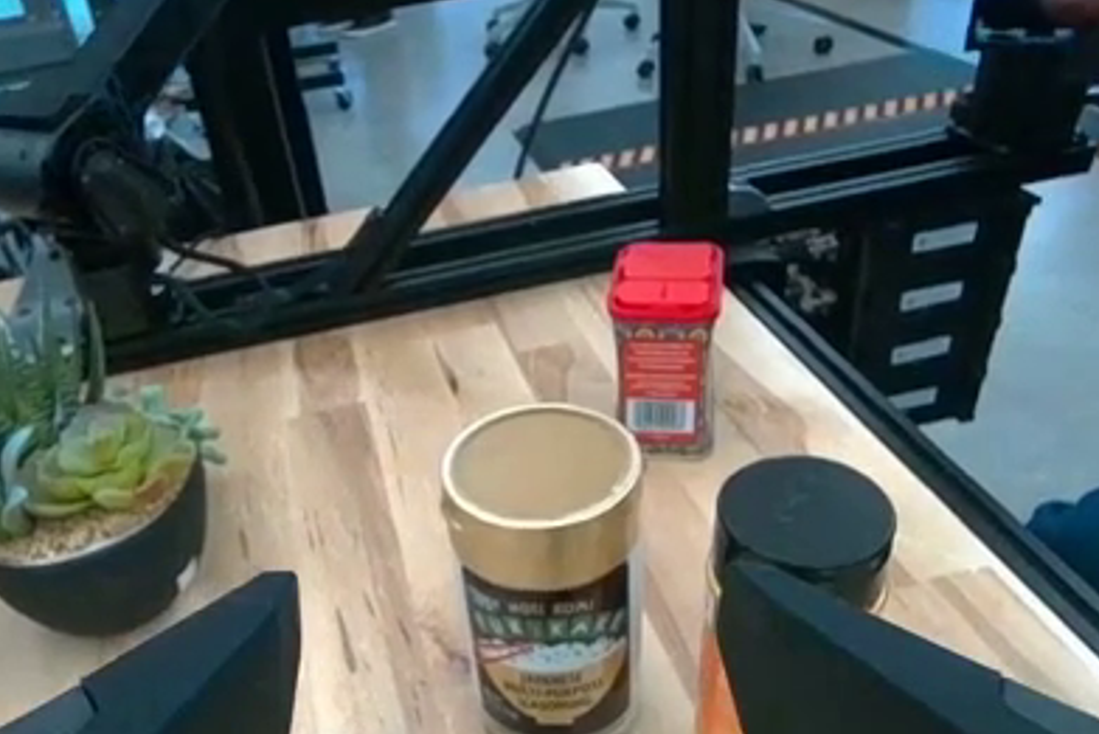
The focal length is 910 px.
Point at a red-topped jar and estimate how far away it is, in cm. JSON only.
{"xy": [667, 288], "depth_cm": 39.6}
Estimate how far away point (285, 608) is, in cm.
9.3
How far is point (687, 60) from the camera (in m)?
0.49
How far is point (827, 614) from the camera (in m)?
0.09
